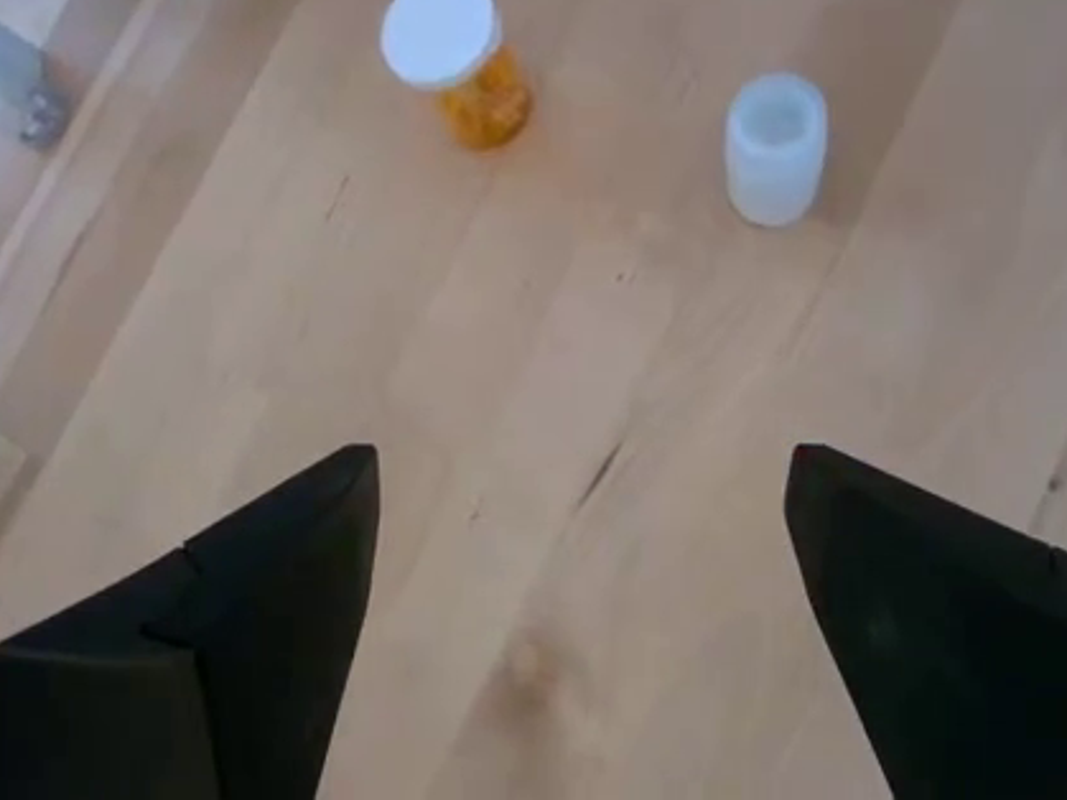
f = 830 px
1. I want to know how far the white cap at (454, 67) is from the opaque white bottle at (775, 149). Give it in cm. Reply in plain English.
Somewhere around 11.7 cm.
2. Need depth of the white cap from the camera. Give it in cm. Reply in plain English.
Estimated at 30.0 cm.
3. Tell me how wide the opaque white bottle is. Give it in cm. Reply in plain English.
The opaque white bottle: about 3.2 cm.
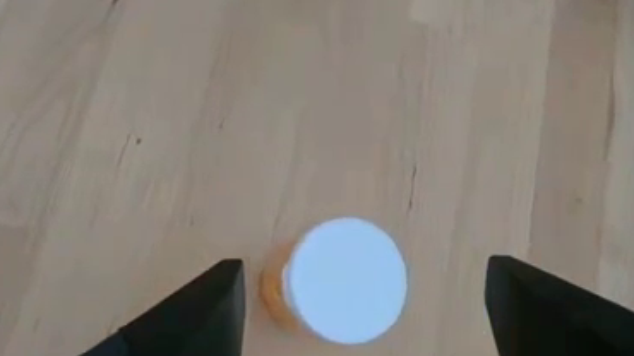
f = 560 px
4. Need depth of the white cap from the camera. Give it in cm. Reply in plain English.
Estimated at 20.0 cm.
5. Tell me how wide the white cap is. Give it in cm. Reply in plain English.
The white cap: about 4.6 cm.
